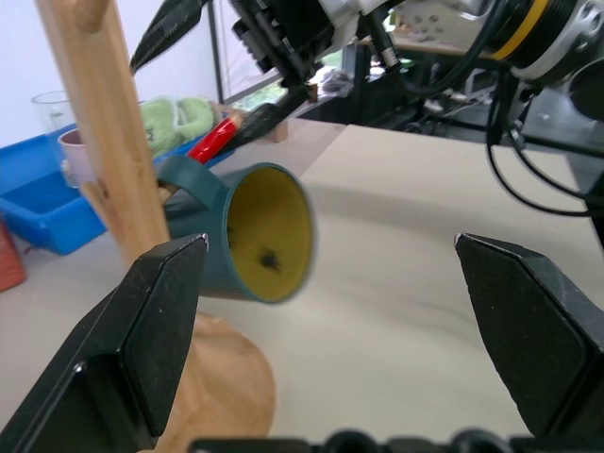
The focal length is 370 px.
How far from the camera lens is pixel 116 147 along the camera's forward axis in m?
0.16

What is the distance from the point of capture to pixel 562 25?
0.822 ft

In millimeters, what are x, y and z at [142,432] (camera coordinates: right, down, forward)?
(-30, 38, 69)

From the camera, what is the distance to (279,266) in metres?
0.26

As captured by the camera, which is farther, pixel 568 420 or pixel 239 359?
pixel 239 359

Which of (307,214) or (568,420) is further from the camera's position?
(307,214)

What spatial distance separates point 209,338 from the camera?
32.1 centimetres

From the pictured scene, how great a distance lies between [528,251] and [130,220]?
6.52 inches

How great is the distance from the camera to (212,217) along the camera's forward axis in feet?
0.68

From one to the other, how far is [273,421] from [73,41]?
0.831 feet

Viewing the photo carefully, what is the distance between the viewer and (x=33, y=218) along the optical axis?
40.4cm

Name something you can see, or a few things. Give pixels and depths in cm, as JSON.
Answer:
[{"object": "pale mug", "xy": [70, 151], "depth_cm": 48.4}]

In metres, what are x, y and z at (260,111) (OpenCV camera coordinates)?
(-0.023, -0.067, 0.214)

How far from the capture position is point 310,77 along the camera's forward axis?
24.0 cm

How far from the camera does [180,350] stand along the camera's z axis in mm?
81

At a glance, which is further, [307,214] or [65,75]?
[307,214]

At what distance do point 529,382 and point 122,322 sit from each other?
76 millimetres

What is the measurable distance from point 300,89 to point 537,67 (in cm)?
18.5
